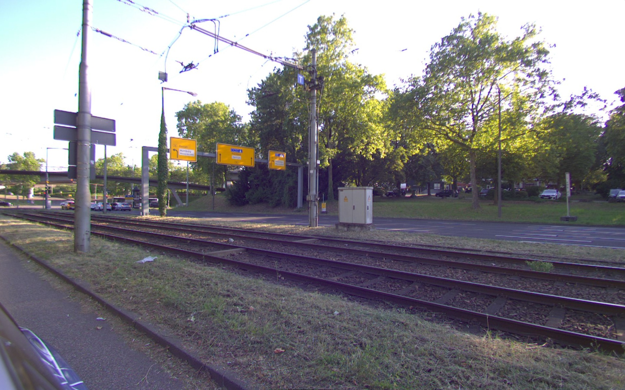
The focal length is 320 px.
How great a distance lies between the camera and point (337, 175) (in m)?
44.8

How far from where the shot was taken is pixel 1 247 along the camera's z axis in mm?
10502

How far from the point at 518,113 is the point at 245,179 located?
36.9 m

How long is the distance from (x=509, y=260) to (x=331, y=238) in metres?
6.09

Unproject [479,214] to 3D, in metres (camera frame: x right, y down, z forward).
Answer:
(14.19, 1.69, 26.91)

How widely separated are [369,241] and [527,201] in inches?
1581

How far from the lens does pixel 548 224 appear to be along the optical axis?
21628mm

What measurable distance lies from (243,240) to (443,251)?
23.3ft

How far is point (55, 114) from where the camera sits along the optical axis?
806 cm

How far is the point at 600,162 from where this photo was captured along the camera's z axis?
194 ft

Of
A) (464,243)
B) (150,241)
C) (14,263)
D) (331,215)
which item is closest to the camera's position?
(14,263)

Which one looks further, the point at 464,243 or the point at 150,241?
the point at 150,241

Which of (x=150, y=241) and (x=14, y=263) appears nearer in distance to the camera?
(x=14, y=263)

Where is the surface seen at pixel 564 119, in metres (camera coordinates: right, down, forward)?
(18.39, -5.18, 23.26)

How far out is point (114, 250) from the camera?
28.6 feet

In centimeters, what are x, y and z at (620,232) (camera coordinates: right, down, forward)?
(1526, 183, 1583)

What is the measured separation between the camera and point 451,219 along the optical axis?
26124mm

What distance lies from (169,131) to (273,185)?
70.4 ft

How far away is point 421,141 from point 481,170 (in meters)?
7.43

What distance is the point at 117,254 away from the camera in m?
8.21

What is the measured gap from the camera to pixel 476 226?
20174 millimetres

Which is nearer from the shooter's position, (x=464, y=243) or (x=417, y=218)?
(x=464, y=243)

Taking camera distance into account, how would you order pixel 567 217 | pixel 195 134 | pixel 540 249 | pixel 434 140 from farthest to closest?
pixel 195 134, pixel 434 140, pixel 567 217, pixel 540 249
